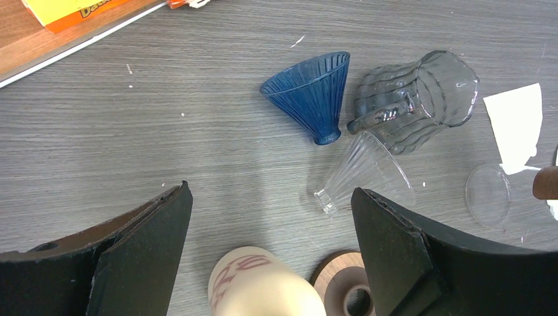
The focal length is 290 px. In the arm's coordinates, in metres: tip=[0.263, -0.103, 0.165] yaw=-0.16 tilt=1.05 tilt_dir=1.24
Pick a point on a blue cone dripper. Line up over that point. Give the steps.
Blue cone dripper: pixel (303, 90)
Where the gripper would land: (233, 198)
Offset right in the picture ≈ 0.051 m
Offset up in the picture ≈ 0.095 m
Picture right, in the arm's axes = (cos(yaw), sin(yaw)) = (cos(-0.16), sin(-0.16)) = (0.987, -0.159)
Picture up, in the arm's axes = (-sin(yaw), cos(yaw)) = (0.159, 0.987)
Move = offset right × picture right + offset up × picture up = 0.051 × (0.987, -0.159) + 0.095 × (0.159, 0.987) = (0.065, 0.086) m
Target = tip + move = (0.263, -0.103) + (0.065, 0.086) = (0.328, -0.017) m
Length of the move = √(0.065² + 0.086²) = 0.108 m
Lined up to begin with (within 0.02 m)? 0.108 ≥ 0.02, so no
